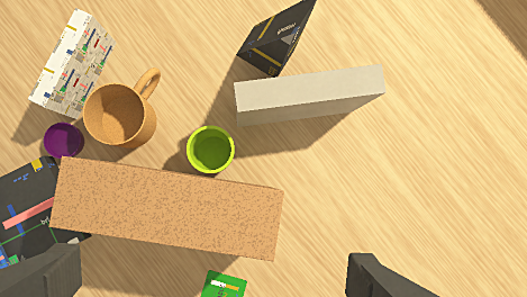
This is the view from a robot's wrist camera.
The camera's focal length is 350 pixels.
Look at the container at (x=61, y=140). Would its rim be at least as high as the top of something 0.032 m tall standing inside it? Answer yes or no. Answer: No.
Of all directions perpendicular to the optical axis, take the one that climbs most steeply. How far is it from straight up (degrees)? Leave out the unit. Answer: 84
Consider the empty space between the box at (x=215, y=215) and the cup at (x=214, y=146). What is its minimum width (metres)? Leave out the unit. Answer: 0.005
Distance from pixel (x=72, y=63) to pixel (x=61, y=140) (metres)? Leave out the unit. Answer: 0.115
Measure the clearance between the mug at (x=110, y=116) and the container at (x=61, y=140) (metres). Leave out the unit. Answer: 0.026
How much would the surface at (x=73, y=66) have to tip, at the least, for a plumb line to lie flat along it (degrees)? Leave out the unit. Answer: 0
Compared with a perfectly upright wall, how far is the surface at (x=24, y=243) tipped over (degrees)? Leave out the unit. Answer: 90
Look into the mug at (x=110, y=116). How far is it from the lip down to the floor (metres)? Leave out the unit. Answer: 0.054
